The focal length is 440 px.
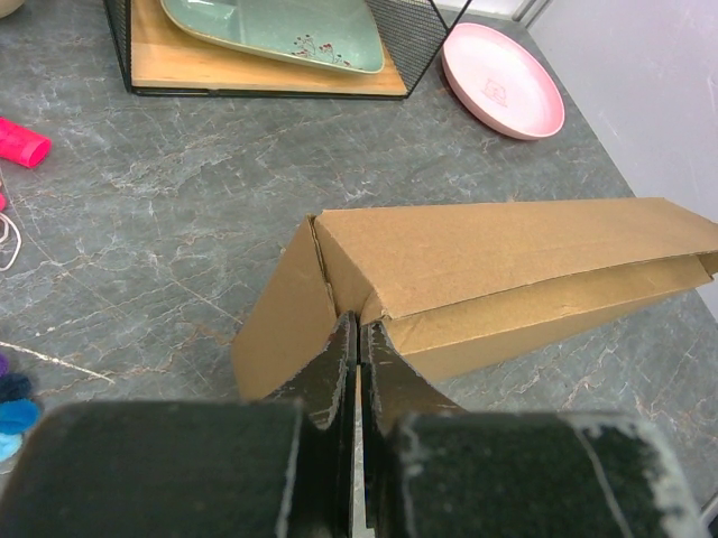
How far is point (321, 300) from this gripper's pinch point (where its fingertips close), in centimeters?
2.2

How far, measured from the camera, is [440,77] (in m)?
0.569

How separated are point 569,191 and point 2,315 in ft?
1.964

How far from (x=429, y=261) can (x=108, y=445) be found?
0.132 meters

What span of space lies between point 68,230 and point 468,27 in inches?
21.89

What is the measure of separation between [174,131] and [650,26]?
67.2cm

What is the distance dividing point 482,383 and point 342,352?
30.8cm

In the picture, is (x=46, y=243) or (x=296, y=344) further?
(x=46, y=243)

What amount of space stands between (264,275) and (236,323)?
0.046m

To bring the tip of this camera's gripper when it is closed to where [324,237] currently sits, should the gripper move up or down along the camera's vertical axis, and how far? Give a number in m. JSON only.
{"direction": "up", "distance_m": 0.031}

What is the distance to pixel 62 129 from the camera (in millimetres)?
328

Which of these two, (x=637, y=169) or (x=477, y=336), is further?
(x=637, y=169)

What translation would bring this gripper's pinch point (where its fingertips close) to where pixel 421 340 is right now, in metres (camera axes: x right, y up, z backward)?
(0.023, -0.008, -0.018)

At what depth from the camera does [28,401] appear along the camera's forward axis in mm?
241

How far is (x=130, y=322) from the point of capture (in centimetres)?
29.1

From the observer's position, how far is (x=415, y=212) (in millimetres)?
182

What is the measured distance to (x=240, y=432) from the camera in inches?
1.32

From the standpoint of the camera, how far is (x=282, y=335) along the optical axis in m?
0.206

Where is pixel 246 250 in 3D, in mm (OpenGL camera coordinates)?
(-94, 16, -349)

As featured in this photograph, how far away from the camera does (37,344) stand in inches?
10.39

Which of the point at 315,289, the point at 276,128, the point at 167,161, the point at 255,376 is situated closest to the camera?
the point at 315,289

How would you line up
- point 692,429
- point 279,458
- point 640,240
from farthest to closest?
point 692,429, point 640,240, point 279,458

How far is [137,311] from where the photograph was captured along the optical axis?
29.6 centimetres

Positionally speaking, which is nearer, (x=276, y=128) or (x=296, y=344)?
(x=296, y=344)

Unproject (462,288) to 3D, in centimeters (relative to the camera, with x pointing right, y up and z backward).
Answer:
(3.3, -0.6, -14.9)

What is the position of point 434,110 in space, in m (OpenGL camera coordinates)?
(0.084, 0.195, -0.532)

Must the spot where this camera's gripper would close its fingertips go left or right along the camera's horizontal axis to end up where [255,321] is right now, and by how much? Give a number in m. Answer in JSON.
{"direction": "left", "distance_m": 0.058}
